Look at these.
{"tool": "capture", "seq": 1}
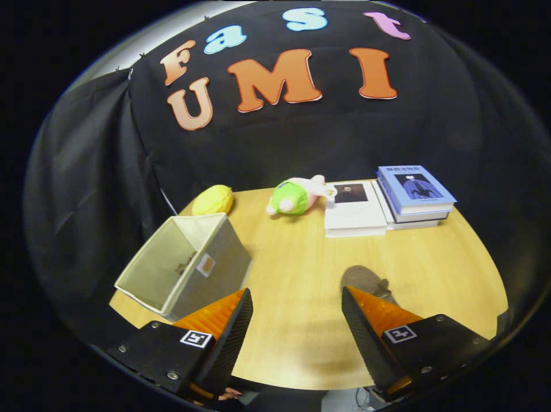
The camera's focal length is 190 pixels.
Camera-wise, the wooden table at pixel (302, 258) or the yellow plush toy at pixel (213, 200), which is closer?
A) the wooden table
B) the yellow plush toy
A
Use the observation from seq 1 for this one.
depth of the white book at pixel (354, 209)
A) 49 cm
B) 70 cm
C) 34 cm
A
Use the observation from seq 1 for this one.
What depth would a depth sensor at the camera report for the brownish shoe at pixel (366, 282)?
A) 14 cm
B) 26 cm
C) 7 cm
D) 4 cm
B
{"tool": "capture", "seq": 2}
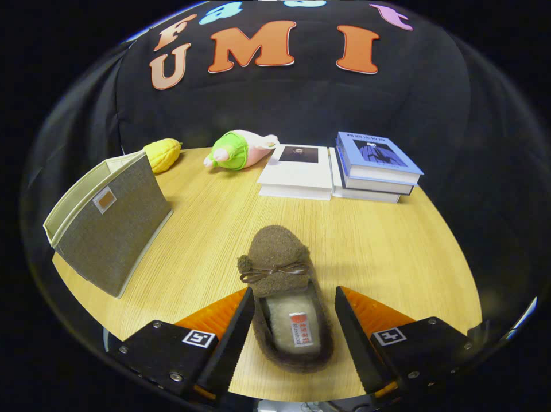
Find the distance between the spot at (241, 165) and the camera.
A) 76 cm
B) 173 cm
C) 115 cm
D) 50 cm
D
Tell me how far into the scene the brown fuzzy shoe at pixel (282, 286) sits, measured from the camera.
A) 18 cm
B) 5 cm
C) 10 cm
A
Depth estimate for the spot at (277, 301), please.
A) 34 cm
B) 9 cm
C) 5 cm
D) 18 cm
D
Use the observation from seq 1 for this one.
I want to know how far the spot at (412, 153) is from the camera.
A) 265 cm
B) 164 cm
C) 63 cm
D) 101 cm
C
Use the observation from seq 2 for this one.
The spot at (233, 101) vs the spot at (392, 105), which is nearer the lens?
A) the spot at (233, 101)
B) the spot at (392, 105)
B
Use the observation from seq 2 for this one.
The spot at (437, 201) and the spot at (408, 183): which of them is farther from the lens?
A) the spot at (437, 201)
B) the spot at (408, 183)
A
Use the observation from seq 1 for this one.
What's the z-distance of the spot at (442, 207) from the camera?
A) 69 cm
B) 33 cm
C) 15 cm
B
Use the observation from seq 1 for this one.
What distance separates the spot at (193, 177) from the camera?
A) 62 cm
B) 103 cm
B
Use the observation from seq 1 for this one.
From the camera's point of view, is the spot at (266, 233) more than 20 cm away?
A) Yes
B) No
A
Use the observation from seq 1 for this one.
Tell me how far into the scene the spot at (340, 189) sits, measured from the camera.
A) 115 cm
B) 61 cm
B
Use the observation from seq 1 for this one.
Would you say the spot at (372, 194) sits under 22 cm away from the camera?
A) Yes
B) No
B
